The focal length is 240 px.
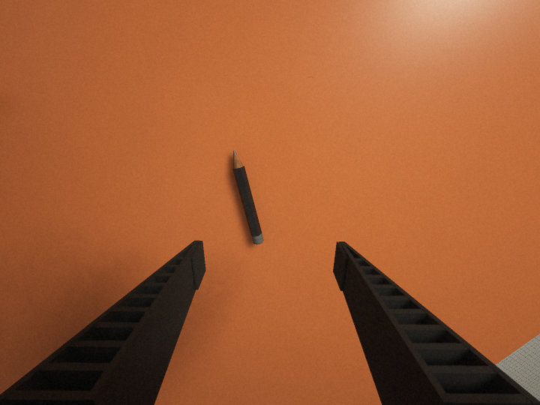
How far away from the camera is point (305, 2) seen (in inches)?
6.65

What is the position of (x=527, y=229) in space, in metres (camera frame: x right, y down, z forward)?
(0.240, 0.025, 0.222)

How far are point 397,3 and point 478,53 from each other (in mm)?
72

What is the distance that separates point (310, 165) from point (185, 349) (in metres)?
0.250

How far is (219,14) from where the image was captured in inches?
6.75

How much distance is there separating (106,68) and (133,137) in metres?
0.053

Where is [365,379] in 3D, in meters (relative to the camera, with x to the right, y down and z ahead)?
(0.115, 0.212, 0.286)

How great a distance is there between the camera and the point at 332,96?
0.617 ft

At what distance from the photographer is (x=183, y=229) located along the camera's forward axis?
0.226 metres

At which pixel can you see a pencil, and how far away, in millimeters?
(247,200), 206 millimeters

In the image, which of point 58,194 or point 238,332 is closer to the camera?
point 58,194

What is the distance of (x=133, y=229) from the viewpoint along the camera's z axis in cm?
22.6

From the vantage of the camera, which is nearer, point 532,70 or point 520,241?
point 532,70

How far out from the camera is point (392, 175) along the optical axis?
0.207 meters

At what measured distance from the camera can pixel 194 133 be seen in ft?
0.649

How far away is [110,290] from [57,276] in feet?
0.177

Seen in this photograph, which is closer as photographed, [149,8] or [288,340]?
[149,8]

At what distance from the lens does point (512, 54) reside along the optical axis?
178 millimetres
